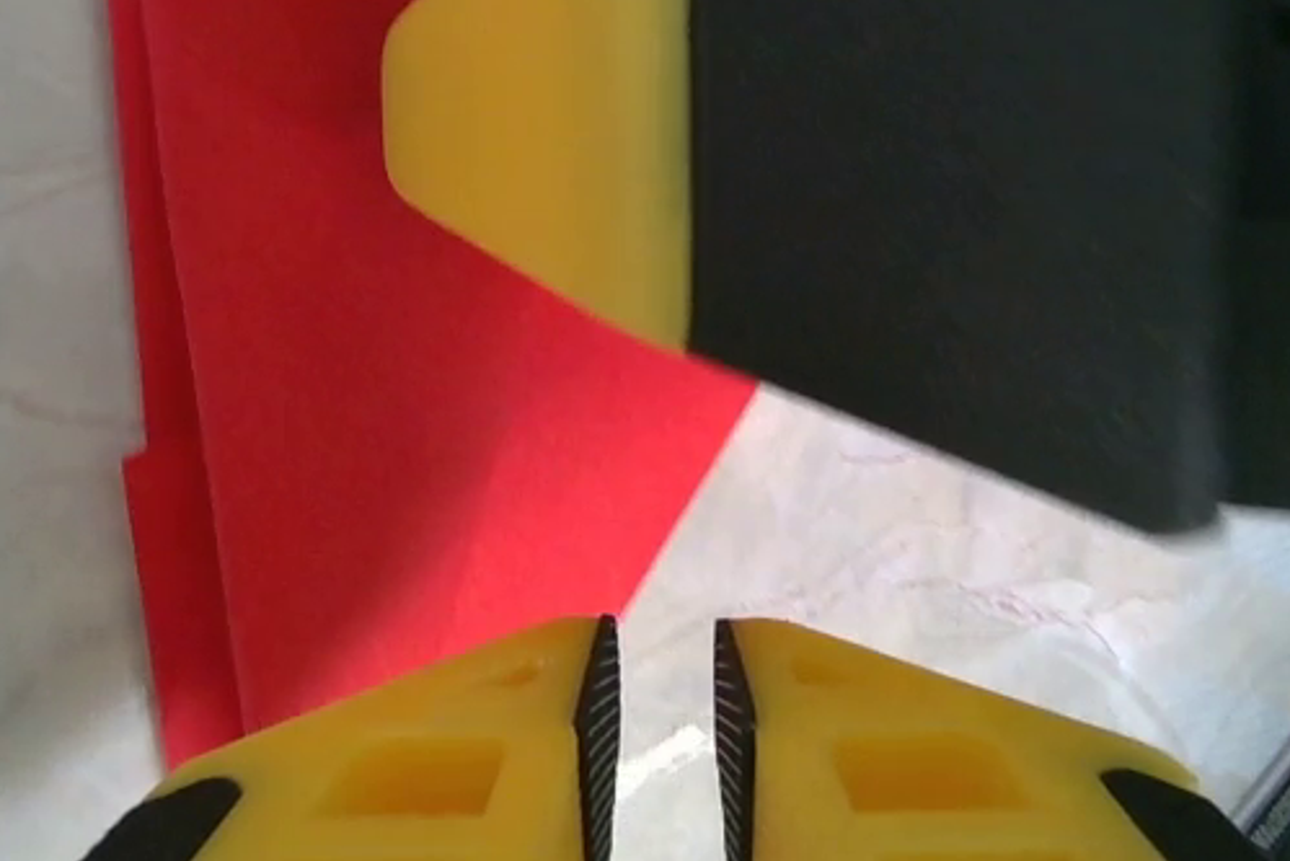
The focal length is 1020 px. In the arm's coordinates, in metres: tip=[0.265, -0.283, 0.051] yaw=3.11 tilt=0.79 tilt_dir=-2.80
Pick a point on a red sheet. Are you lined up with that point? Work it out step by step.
Red sheet: at (445, 464)
Spot straight below the gripper: (470, 554)
Gap right in the image ≈ -0.003 m
Gap up in the image ≈ 0.012 m
Image right, in the arm's axes = (cos(yaw), sin(yaw)) = (cos(3.11), sin(3.11)) = (-1.000, 0.032)
Image up, in the arm's axes = (-sin(yaw), cos(yaw)) = (-0.032, -1.000)
Move = gap right × image right + gap up × image up = -0.003 × (-1.000, 0.032) + 0.012 × (-0.032, -1.000) = (0.003, -0.012) m
Target = tip + move = (0.265, -0.283) + (0.003, -0.012) = (0.268, -0.295) m
Distance to move = √(0.003² + (-0.012)²) = 0.012 m
Lined up (within 0.02 m)? 0.012 < 0.02, so yes
